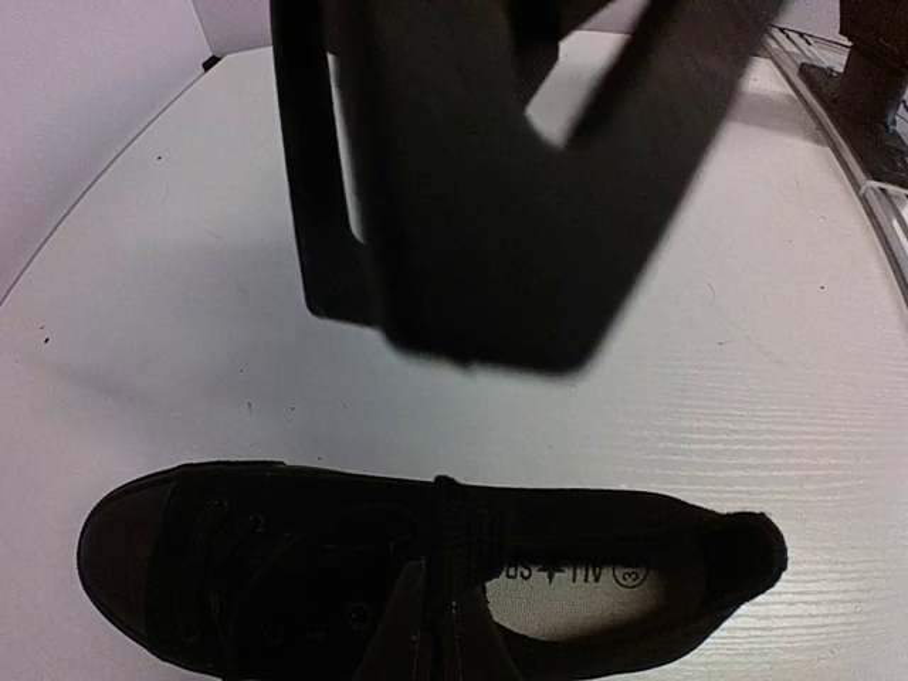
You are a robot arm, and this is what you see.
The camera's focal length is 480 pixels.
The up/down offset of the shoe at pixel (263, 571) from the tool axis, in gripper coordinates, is 3.9 centimeters down.
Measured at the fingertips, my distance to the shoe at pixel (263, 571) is 7.4 centimeters.
